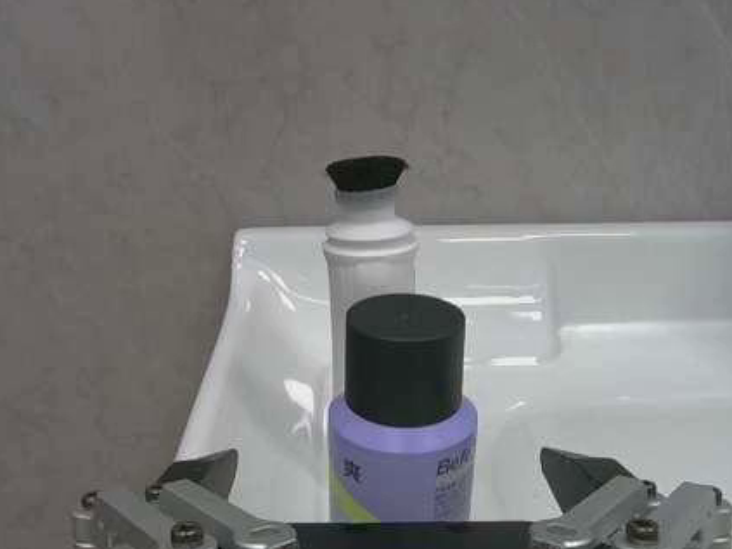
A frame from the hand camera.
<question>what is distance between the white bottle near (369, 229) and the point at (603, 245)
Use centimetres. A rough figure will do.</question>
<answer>That's roughly 26 centimetres.</answer>
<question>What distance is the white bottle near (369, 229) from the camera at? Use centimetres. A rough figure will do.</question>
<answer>It's roughly 27 centimetres from the lens.</answer>
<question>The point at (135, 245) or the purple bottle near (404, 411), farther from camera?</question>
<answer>The point at (135, 245) sits farther back.</answer>
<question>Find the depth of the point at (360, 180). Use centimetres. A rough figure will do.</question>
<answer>It's about 27 centimetres away.</answer>
